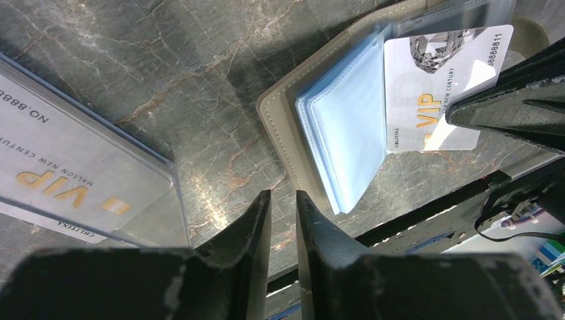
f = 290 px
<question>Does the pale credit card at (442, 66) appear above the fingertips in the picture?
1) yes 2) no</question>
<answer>1</answer>
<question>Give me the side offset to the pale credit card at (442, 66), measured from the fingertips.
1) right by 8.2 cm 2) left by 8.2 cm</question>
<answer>1</answer>
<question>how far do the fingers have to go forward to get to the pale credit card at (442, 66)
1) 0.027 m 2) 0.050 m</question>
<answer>2</answer>
